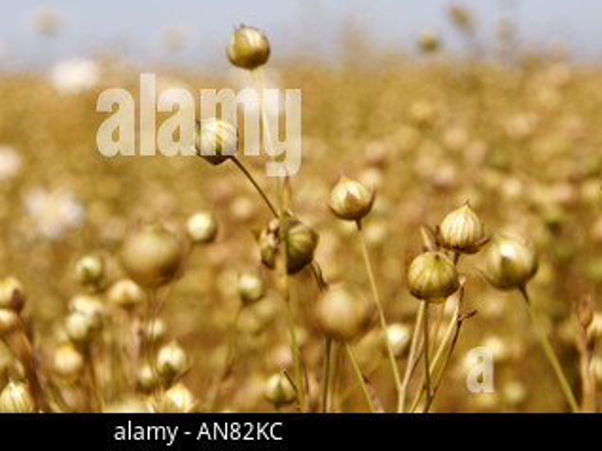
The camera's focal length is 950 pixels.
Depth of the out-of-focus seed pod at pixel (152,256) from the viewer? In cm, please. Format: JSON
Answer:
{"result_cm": 12.4}
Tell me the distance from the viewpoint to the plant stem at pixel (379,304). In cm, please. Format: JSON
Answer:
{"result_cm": 13.7}
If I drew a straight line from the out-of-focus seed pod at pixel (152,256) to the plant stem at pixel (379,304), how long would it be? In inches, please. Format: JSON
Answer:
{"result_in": 1.4}
